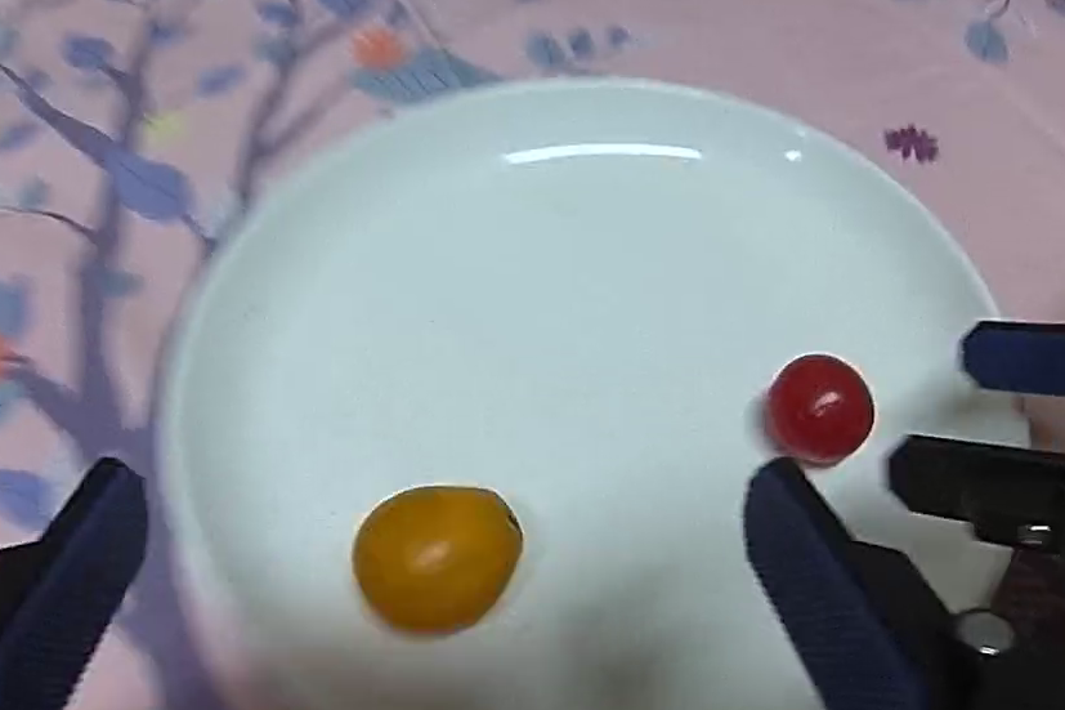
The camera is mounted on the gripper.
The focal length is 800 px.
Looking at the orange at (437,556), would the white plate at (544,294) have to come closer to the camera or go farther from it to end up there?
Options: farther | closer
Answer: closer
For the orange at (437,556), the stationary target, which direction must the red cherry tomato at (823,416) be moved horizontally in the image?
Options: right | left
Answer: left
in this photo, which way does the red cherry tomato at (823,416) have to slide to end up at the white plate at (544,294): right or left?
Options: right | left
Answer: left
